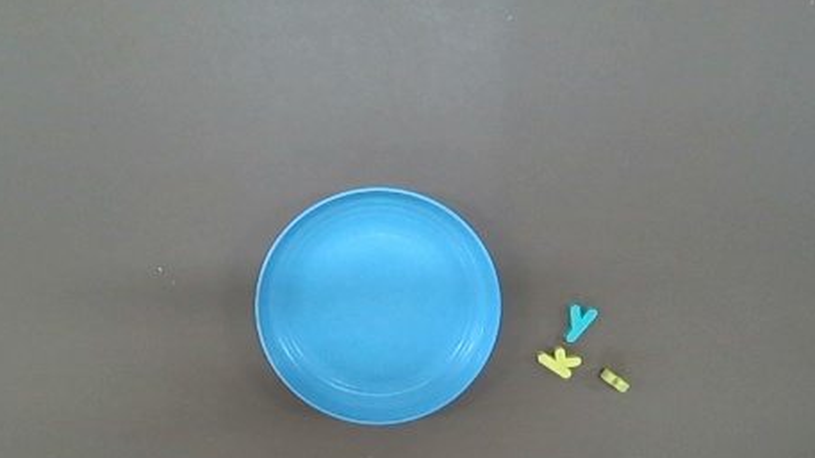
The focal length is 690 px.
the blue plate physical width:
19.6 centimetres
